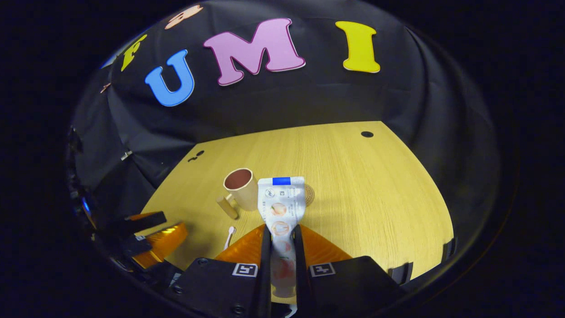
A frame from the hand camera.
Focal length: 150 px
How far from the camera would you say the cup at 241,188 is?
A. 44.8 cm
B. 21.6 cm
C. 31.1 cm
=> C. 31.1 cm
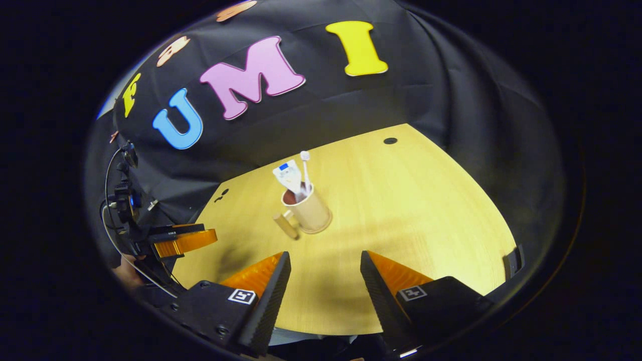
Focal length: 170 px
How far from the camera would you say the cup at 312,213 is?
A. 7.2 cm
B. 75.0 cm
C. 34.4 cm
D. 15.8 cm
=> C. 34.4 cm
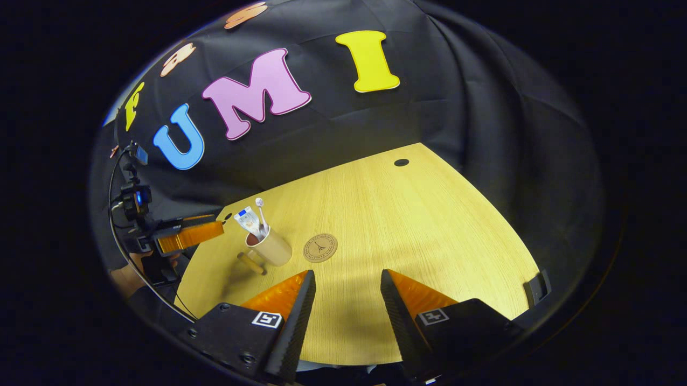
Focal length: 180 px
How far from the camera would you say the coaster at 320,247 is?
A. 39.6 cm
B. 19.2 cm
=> A. 39.6 cm
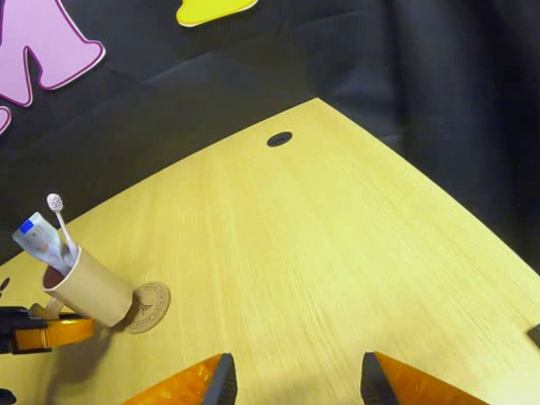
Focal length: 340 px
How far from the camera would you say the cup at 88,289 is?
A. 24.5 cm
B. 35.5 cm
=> B. 35.5 cm
